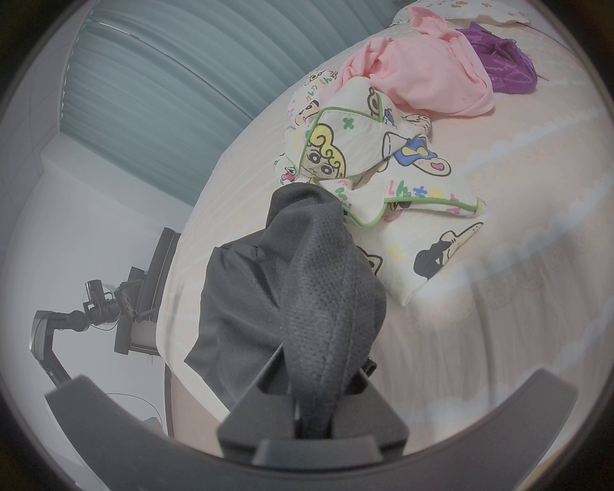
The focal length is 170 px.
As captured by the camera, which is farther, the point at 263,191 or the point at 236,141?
the point at 236,141

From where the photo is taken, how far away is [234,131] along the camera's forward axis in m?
1.300

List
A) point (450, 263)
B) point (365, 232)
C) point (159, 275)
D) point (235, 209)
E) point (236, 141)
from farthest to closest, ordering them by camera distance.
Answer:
1. point (159, 275)
2. point (236, 141)
3. point (235, 209)
4. point (365, 232)
5. point (450, 263)

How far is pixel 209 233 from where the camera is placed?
42.2cm

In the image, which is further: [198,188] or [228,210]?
[198,188]

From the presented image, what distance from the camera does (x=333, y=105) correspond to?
3.48 inches

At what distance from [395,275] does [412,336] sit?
0.130 ft

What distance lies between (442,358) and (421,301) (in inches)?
1.46

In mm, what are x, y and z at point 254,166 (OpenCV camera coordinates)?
(-133, -206, 394)

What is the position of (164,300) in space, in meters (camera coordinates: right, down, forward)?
(-0.644, 0.247, 0.590)

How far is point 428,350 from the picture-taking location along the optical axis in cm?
7.3

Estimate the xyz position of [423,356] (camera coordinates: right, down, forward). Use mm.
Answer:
(69, 64, 73)

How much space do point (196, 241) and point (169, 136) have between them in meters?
1.668

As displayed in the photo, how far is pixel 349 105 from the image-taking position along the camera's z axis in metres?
0.086

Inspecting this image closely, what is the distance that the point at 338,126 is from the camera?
9.1cm

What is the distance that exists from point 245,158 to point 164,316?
26.94 inches

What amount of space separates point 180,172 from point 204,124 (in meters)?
0.736

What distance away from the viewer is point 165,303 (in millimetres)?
564

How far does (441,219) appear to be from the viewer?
3.58 inches

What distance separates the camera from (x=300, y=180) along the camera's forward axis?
0.162m

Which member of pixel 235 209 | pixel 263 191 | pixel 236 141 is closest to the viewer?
pixel 263 191

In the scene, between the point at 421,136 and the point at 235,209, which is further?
the point at 235,209

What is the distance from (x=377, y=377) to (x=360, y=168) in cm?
13.7
